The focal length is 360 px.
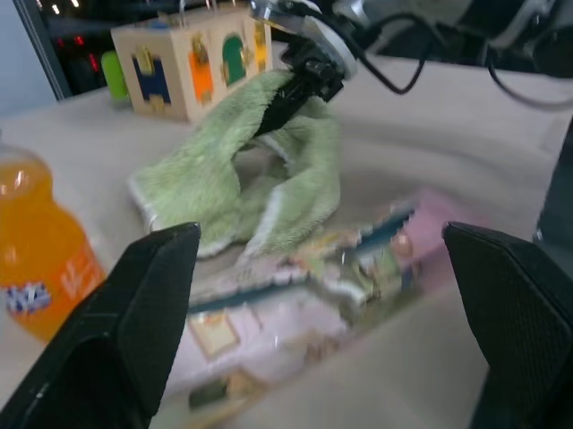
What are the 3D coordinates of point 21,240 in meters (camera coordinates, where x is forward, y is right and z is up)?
(0.183, -0.139, -0.013)

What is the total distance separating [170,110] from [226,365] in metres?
0.465

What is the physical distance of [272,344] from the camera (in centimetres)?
18.0

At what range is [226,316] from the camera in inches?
6.86

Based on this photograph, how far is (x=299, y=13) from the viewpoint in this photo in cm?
28.4

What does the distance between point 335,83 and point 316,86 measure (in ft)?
0.059

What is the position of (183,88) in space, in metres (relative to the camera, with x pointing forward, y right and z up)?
(0.508, -0.149, 0.184)

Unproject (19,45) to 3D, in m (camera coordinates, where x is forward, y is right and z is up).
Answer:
(0.752, -0.579, 0.370)

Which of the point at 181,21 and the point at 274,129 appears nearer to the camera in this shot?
the point at 274,129

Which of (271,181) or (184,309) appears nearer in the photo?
(184,309)

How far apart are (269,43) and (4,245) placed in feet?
2.043

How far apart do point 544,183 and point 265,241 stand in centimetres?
30.6

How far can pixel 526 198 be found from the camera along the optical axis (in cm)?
34.4

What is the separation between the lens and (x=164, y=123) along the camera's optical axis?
20.98 inches

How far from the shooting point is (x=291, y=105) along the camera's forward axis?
29.0 centimetres

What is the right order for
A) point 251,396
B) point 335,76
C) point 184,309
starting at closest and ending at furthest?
point 184,309, point 251,396, point 335,76

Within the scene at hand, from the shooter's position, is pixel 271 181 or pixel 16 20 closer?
pixel 271 181

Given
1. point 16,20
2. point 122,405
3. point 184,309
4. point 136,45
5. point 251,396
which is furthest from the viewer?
point 16,20

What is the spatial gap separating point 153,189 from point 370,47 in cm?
22.3

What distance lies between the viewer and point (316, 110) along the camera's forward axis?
31.2cm

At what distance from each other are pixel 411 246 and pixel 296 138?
146mm

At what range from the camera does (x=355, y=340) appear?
224 millimetres

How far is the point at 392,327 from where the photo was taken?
0.230m
